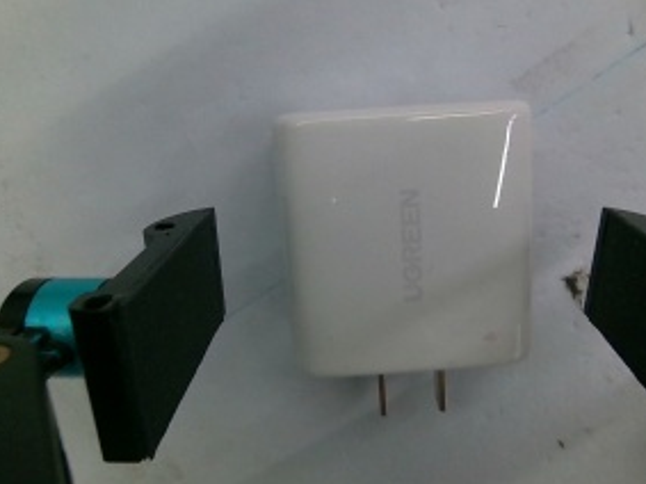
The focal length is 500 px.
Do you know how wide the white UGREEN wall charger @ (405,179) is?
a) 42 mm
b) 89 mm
a)
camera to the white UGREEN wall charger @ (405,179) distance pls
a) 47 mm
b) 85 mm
b)
